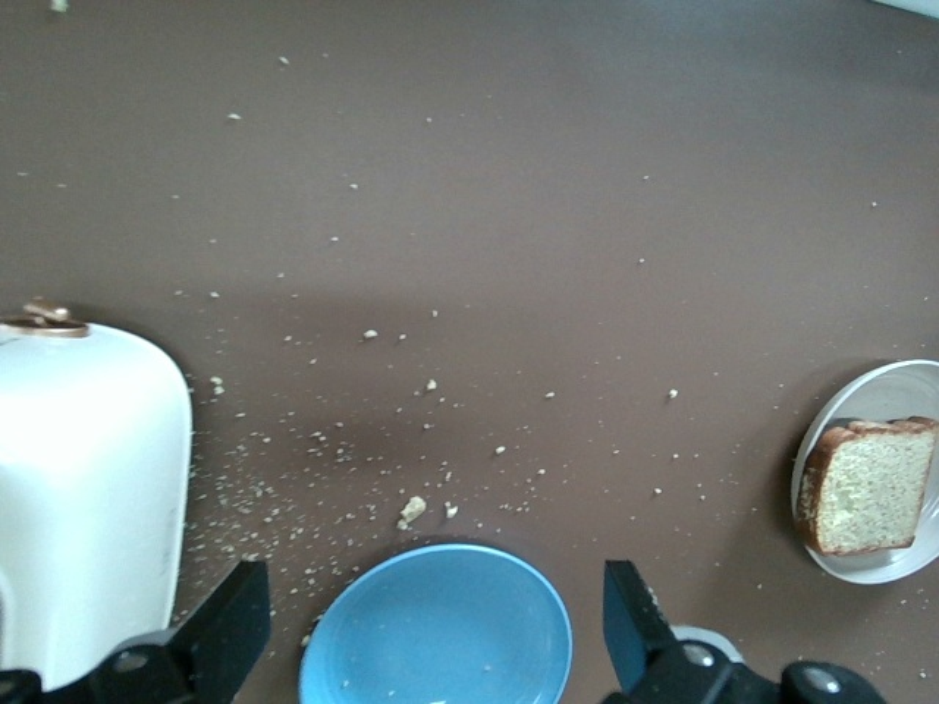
The left/right gap between the gripper fingers and the brown wholegrain bread slice measures 316 mm right.
In the wrist camera view, aligning the jaws with the white toaster takes a move of 151 mm left and 33 mm up.
The image puts the brown wholegrain bread slice at a depth of 445 mm.
From the lens, the blue plate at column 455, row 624 is about 421 mm away.
Measured along the approach axis, the fingertips are short of the white toaster by 79 mm.
